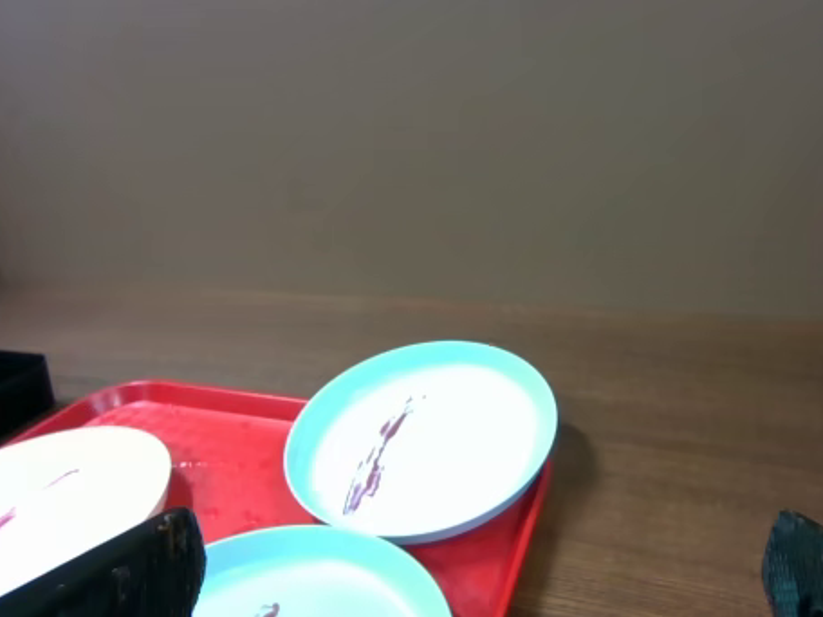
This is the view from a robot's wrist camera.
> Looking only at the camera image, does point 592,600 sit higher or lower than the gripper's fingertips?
Lower.
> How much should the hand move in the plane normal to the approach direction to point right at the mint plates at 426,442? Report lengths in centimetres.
Left 4.2 cm, down 17.7 cm.
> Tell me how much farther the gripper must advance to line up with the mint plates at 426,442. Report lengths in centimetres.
Approximately 26.7 cm.
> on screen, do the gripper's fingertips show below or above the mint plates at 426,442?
Below.
